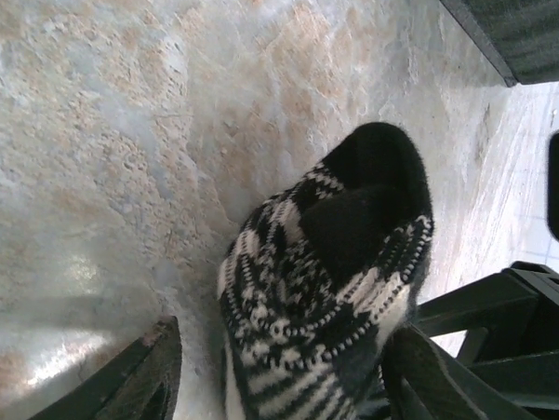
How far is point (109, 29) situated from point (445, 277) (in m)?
0.28

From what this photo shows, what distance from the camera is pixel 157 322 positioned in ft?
0.28

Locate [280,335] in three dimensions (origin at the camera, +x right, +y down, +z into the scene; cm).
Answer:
(0.0, 2.6, 7.5)

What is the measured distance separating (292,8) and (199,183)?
63 millimetres

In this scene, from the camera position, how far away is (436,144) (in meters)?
0.22

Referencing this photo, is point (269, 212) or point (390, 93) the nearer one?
point (269, 212)

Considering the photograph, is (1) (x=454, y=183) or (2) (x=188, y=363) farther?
(1) (x=454, y=183)

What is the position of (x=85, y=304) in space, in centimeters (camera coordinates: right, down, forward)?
(-4.4, 2.1, 8.1)

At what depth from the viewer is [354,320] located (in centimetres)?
7.2

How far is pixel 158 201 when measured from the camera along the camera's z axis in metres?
0.09

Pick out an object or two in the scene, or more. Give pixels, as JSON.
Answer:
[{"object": "black sock", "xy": [332, 264]}]

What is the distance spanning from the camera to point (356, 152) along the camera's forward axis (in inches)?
3.62

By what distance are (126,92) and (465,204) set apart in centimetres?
27.6

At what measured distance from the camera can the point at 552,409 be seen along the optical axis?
97 millimetres

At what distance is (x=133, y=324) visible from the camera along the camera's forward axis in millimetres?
90

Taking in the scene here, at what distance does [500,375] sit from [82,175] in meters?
0.12

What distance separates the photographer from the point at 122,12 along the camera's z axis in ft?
0.25

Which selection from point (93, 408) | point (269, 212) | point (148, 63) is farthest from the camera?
point (269, 212)
